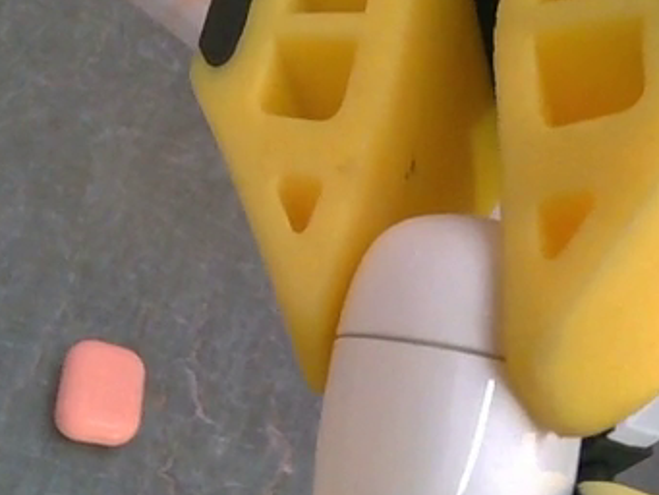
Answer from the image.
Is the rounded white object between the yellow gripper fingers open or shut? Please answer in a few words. It appears shut.
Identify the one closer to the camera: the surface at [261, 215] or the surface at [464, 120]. surface at [261, 215]
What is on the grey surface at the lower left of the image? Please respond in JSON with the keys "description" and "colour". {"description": "small block-like object with rounded corners", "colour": "pink"}
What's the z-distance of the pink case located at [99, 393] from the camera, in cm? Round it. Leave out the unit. 43
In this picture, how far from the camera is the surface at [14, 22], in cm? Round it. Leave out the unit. 61
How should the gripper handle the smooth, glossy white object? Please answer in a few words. Grip it gently but securely.
